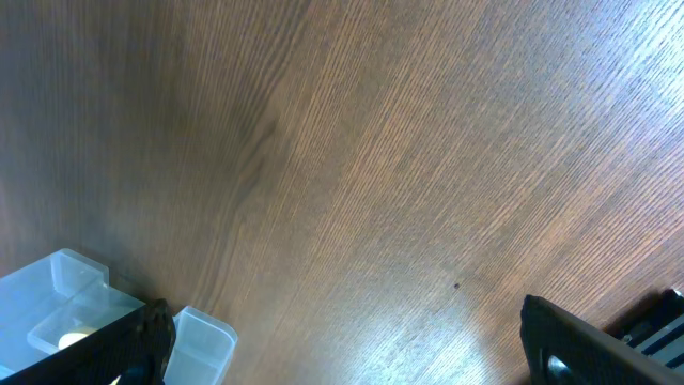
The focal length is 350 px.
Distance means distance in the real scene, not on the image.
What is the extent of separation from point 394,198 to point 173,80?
204 millimetres

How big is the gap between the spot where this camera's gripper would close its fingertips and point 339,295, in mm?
248

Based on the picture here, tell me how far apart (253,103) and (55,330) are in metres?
0.32

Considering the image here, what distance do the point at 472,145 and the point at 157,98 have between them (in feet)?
0.85

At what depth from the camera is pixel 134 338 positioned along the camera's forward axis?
8.1 cm

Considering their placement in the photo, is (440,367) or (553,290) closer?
(553,290)

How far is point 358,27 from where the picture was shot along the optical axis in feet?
0.76

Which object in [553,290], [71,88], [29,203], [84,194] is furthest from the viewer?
[29,203]

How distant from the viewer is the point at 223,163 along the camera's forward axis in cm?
30.4

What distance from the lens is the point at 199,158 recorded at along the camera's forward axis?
0.31 metres

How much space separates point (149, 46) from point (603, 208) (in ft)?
1.19

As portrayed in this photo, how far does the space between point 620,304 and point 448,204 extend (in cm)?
15.5

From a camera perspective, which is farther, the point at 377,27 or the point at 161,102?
the point at 161,102

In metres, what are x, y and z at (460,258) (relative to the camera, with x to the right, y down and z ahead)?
(0.100, 0.055, 0.285)

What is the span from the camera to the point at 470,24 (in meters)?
0.21

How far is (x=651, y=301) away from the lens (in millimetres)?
260

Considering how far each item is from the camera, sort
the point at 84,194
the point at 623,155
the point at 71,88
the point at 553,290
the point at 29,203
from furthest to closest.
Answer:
the point at 29,203 > the point at 84,194 > the point at 71,88 > the point at 553,290 > the point at 623,155

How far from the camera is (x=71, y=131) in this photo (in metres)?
0.33

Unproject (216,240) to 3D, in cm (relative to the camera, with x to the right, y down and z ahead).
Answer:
(-12.2, 4.9, 34.4)

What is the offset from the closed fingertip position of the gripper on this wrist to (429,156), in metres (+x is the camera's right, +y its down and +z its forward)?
(0.067, -0.060, 0.161)

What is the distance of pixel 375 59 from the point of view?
0.778 ft

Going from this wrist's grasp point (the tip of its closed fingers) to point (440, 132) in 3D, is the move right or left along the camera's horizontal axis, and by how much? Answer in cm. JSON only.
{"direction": "right", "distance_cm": 7.3}

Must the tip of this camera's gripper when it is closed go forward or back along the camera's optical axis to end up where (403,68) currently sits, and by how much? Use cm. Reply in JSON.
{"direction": "forward", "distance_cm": 14.0}

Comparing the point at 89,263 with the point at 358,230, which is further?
the point at 89,263

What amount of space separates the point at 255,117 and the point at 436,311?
0.23 m

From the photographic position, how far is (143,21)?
0.879 feet

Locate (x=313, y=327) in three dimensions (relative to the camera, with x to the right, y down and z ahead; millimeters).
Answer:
(-26, 143, 361)
